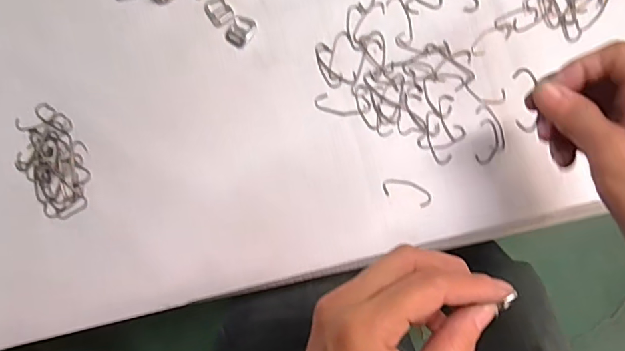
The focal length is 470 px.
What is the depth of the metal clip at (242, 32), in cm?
37.2
